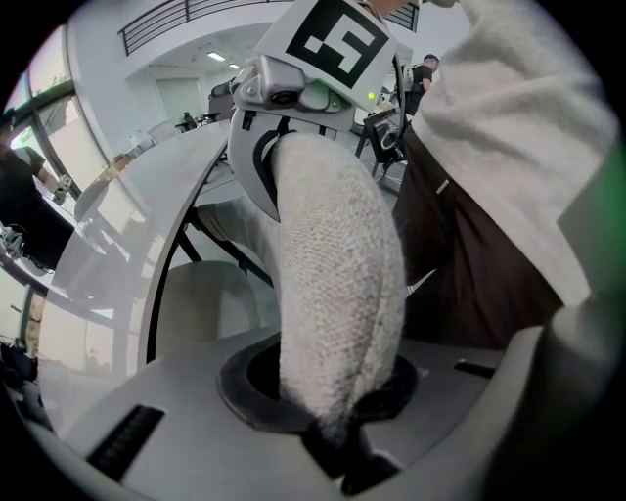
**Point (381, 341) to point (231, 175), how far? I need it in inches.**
79.8 inches

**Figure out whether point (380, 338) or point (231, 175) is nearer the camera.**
Point (380, 338)

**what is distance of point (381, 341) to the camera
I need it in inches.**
3.9 inches

